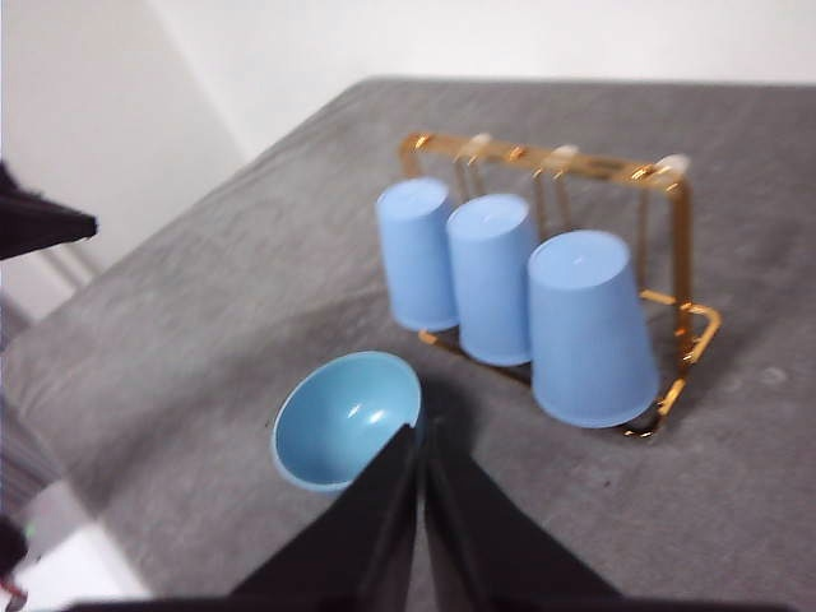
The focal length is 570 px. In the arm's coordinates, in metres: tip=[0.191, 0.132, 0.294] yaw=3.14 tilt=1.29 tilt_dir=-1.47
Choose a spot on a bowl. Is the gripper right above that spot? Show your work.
Bowl: at (348, 418)
Spot straight below the gripper: below the image
Offset right in the image ≈ -0.148 m
Offset up in the image ≈ 0.240 m
Image right, in the arm's axes = (cos(yaw), sin(yaw)) = (cos(3.14), sin(3.14)) = (-1.000, 0.002)
Image up, in the arm's axes = (-sin(yaw), cos(yaw)) = (-0.002, -1.000)
Move = offset right × image right + offset up × image up = -0.148 × (-1.000, 0.002) + 0.240 × (-0.002, -1.000) = (0.148, -0.240) m
Goal = tip + move = (0.191, 0.132) + (0.148, -0.240) = (0.339, -0.108) m
Length of the move = √(0.148² + (-0.240)²) = 0.282 m
Lined up (within 0.02 m)? 0.282 ≥ 0.02, so no
